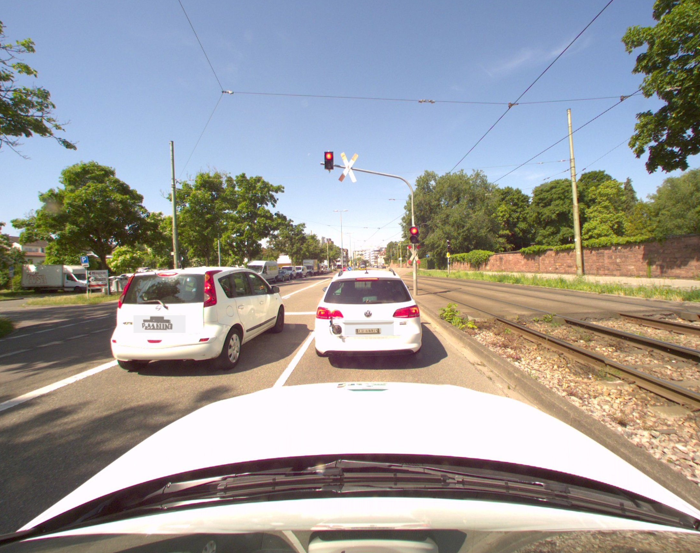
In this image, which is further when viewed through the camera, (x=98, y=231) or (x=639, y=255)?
(x=98, y=231)

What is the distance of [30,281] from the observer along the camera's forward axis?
35.1 metres

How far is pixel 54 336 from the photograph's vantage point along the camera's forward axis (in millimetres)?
8778

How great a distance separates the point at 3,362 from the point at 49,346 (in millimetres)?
1280

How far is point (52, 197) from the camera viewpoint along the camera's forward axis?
20.8m

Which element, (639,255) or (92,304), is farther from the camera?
(92,304)

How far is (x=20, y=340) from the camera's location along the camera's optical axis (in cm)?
873

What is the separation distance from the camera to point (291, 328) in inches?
306

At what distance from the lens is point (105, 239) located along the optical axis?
27.4m

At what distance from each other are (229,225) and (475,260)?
2867cm

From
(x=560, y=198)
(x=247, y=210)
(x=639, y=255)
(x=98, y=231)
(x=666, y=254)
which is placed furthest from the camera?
(x=560, y=198)

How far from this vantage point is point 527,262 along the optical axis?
27.2 metres

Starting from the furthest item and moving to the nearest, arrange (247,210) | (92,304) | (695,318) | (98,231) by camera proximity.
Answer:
(247,210)
(98,231)
(92,304)
(695,318)

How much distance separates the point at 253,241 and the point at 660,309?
3238cm

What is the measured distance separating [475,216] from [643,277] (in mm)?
36841

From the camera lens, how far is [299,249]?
55206mm

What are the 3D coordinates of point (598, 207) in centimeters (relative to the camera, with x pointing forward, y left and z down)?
(6755, -5567, -1538)

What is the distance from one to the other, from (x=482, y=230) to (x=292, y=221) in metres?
32.1

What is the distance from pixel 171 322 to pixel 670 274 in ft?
66.5

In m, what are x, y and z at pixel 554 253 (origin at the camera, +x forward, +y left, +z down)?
(23.15, -15.55, -1.70)

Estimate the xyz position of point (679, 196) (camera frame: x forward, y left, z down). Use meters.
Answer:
(57.28, -63.05, -15.07)

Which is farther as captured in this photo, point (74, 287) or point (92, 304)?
point (74, 287)

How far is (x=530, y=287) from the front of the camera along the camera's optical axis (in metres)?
15.0
